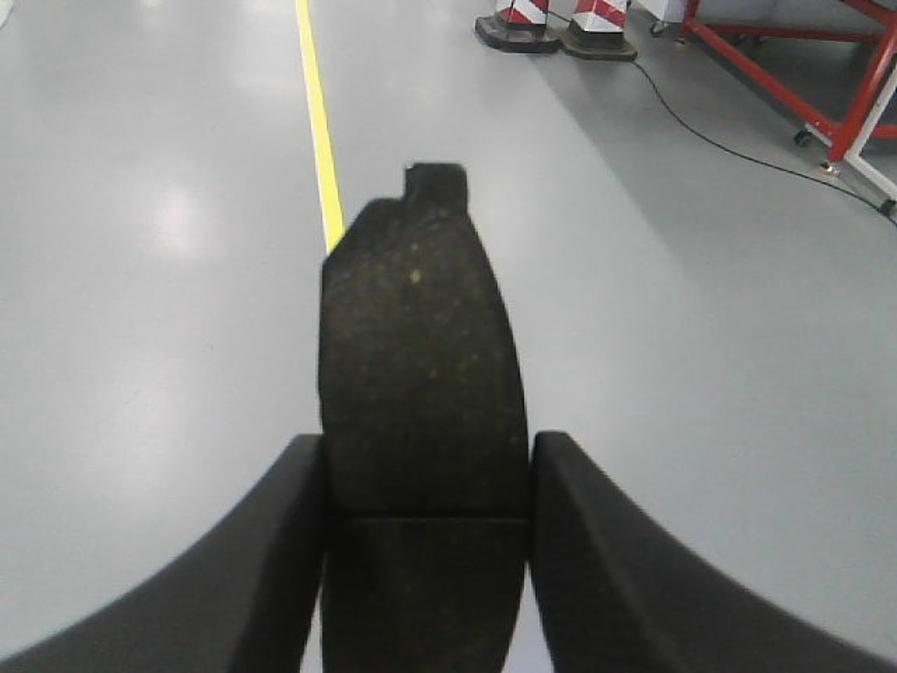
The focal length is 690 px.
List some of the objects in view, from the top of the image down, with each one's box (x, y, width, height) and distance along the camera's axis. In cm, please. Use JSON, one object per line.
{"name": "red metal frame", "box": [683, 0, 214, 163], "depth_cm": 257.9}
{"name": "red white striped post", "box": [561, 0, 77, 60], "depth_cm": 334.3}

